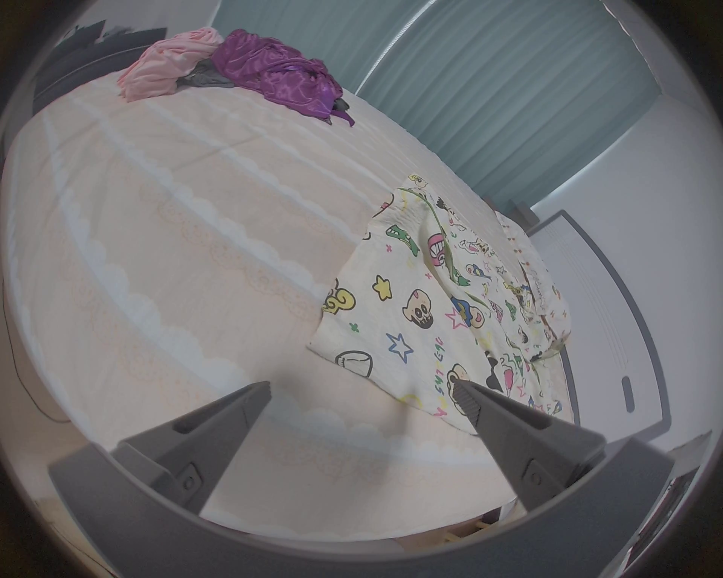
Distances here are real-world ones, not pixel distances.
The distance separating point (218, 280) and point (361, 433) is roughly 4.9 inches.
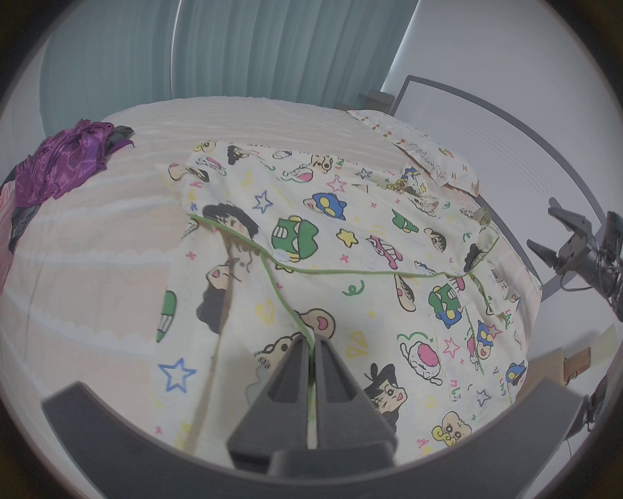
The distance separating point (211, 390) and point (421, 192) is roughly 16.9 inches.
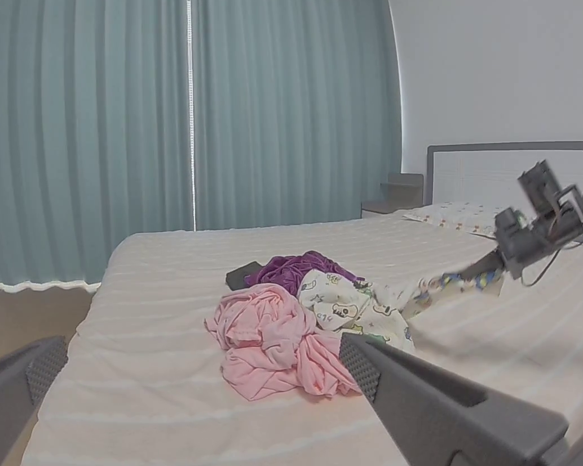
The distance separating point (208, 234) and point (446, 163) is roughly 63.6 inches.
